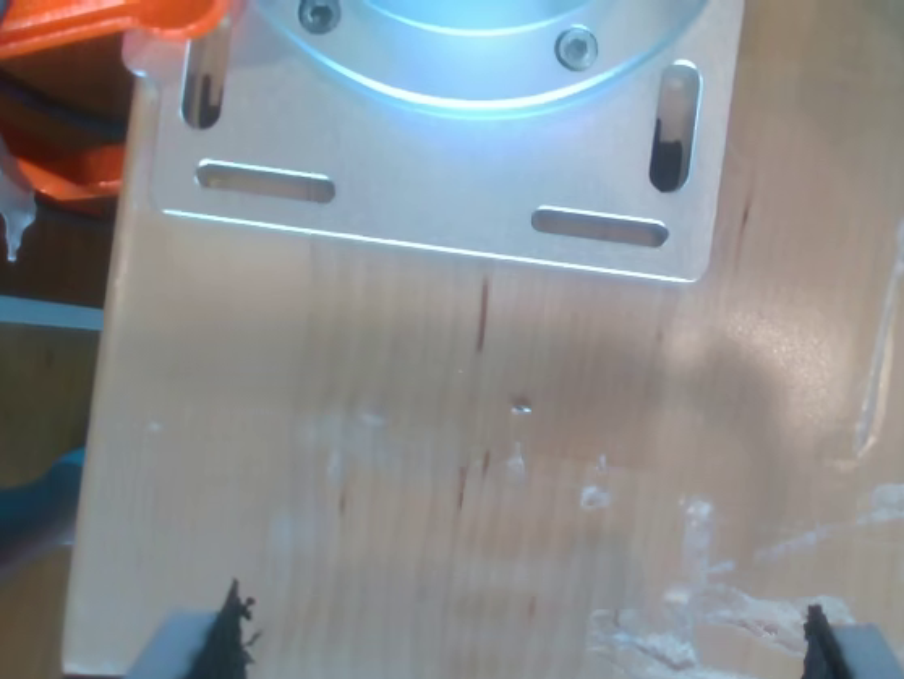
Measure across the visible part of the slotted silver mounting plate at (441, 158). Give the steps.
Actual size ≈ 12.8 cm
Edge pixels: (154, 140), (724, 140)
Apparent size = 724 - 154 = 570 px
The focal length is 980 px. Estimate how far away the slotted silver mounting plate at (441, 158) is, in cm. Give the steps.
Distance = focal length * actual size / apparent size = 980 * 12.8 / 570 = 22.0 cm
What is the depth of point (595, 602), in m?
0.232
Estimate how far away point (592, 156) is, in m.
0.223
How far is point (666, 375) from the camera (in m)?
0.231
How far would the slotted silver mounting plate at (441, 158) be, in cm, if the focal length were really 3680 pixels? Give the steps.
Distance = focal length * actual size / apparent size = 3680 * 12.8 / 570 = 82.6 cm
